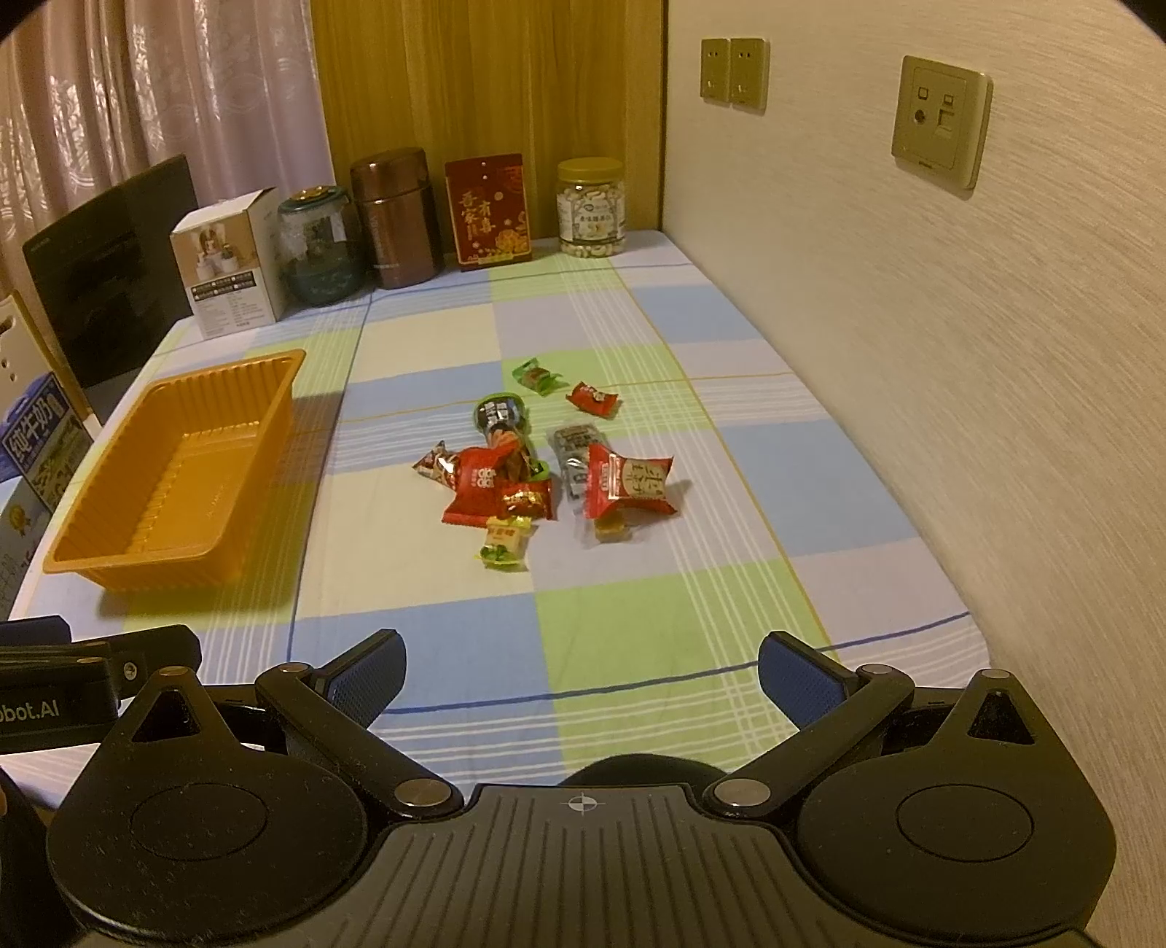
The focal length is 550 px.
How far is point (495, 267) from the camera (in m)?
0.727
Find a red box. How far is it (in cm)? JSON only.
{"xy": [487, 195], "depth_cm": 65.0}
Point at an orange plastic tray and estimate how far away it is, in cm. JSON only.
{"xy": [167, 508], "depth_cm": 41.4}
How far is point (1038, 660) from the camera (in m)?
0.248
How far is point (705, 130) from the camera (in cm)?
57.9
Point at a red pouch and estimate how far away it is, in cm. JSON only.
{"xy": [617, 482], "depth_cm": 36.7}
